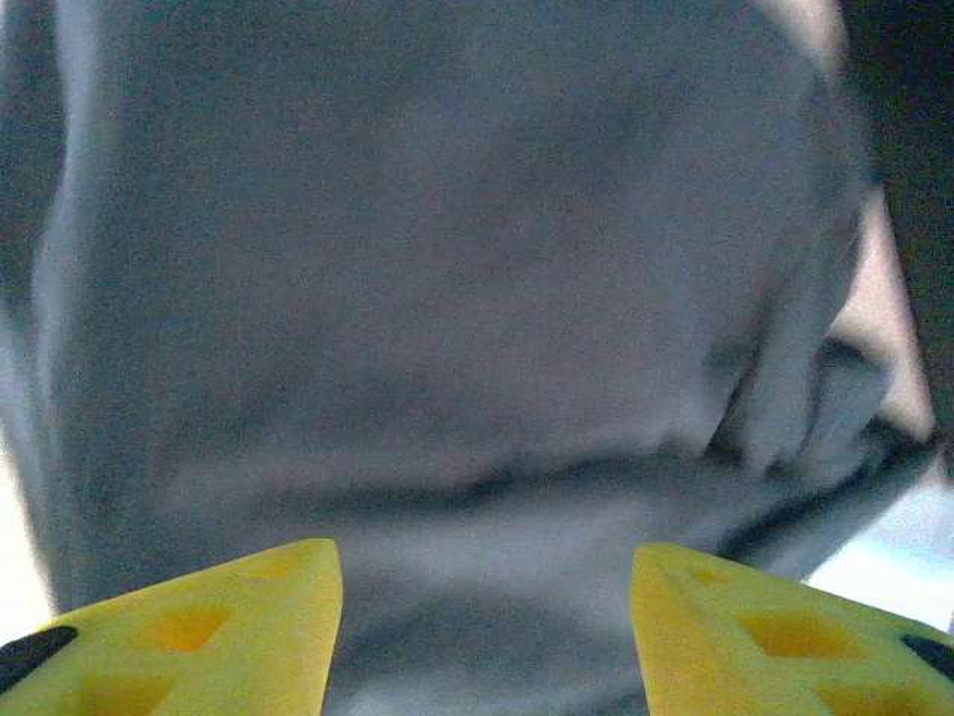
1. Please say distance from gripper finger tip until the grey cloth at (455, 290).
about 17.0 centimeters
